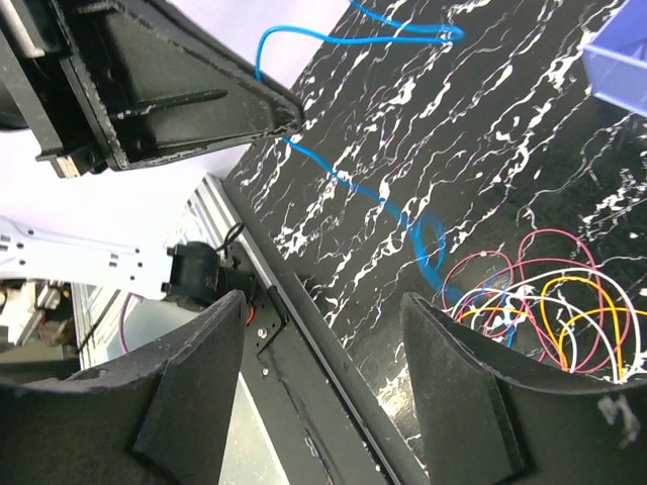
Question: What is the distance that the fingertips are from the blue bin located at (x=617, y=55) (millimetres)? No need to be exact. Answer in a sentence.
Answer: I'd put it at 328 mm.

